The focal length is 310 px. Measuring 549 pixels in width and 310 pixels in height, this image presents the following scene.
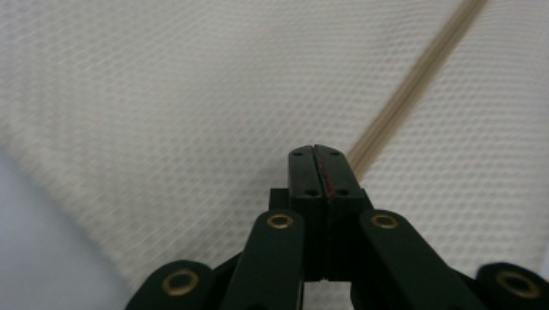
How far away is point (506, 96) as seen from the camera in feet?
0.599

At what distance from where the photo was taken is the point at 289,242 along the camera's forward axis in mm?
69

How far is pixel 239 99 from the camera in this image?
186 mm

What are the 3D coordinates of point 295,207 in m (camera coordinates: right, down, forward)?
(0.006, 0.015, 0.085)

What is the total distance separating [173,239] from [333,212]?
3.49 inches

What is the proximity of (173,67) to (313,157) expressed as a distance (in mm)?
113

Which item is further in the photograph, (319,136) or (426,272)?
(319,136)

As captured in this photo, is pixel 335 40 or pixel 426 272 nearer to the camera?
pixel 426 272

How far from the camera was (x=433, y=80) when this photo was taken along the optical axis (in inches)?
7.36

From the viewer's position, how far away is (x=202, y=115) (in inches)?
7.08

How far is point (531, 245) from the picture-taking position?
157 millimetres

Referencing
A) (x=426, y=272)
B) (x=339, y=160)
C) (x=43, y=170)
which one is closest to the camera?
(x=426, y=272)

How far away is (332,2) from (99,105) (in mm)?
161

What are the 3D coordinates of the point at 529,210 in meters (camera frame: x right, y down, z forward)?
(0.136, 0.030, 0.160)

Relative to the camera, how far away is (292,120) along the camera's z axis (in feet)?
0.594

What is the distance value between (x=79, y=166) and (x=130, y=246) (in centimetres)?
5.3

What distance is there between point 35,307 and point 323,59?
0.197 meters

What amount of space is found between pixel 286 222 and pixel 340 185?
0.072 ft

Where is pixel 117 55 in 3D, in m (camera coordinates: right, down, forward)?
(-0.090, -0.058, 0.180)

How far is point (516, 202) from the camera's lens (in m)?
0.160

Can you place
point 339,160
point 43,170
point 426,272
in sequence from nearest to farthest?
point 426,272 → point 339,160 → point 43,170

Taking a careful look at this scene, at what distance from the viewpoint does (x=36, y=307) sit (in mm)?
137

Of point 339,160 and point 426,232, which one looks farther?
point 426,232
